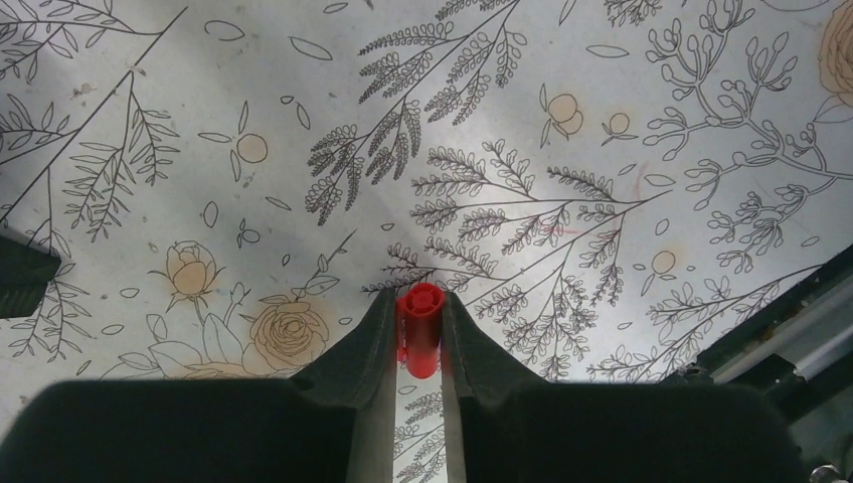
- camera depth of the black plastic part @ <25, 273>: 0.123 m.
